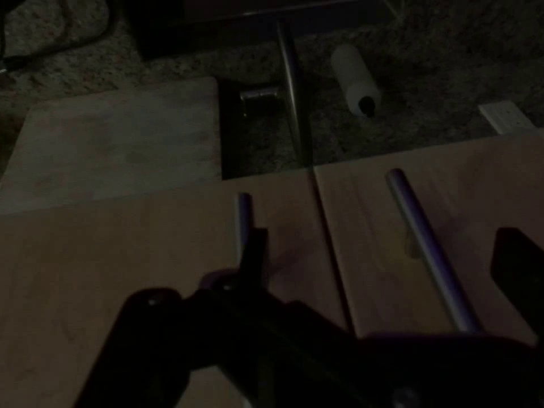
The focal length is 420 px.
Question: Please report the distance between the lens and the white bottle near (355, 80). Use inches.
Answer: ~29.4 in

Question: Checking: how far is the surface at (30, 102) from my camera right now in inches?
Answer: ~34.7 in

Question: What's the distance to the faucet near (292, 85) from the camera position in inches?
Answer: ~21.1 in

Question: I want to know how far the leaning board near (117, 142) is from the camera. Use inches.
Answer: ~30.3 in

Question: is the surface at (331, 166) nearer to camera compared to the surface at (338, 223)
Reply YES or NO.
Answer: NO

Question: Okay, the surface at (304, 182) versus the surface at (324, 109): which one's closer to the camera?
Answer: The surface at (304, 182)

